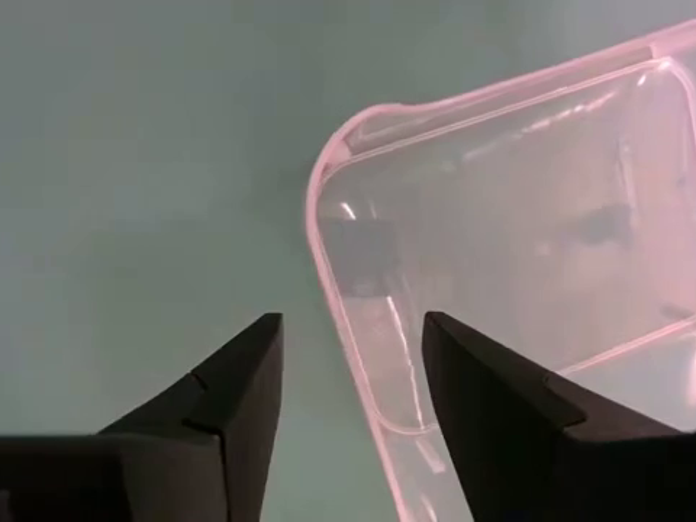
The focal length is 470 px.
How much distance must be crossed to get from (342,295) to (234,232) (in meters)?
0.048

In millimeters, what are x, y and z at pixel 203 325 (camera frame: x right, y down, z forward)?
(-55, 24, 176)

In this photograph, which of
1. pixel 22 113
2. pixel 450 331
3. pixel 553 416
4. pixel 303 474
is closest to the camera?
pixel 553 416

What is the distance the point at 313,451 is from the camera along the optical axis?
19.1 cm

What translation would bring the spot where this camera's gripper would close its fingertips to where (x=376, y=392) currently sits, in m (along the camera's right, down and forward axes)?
(0.007, 0.035, 0.084)

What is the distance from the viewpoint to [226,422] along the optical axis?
0.060 meters

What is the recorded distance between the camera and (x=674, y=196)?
0.211 m

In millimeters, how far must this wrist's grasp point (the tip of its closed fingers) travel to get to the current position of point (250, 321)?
81

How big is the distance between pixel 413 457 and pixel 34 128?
0.192 m

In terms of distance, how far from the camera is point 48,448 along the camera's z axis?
0.034m

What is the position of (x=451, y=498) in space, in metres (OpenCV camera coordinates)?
(0.045, 0.103, 0.207)

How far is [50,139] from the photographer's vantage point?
15.7 cm

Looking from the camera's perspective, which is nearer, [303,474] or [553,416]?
[553,416]

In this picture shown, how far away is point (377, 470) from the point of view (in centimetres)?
19.8

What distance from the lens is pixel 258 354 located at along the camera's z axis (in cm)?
8.1

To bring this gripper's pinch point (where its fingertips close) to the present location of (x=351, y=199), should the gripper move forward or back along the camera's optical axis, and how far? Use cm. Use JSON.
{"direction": "forward", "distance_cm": 7.2}

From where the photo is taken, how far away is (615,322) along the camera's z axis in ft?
0.698

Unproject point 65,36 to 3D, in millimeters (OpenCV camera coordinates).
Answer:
(-96, -77, 155)

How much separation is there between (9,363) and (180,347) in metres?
0.060

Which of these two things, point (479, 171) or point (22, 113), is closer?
point (22, 113)

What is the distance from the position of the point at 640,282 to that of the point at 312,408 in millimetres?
152

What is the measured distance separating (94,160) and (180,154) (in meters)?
0.030

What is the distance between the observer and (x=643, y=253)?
0.211 meters

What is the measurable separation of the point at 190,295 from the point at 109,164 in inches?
2.15

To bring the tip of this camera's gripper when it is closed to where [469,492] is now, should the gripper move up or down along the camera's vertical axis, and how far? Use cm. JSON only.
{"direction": "down", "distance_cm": 2.5}

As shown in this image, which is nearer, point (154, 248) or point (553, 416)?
point (553, 416)

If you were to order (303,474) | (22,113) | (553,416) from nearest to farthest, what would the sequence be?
1. (553,416)
2. (22,113)
3. (303,474)
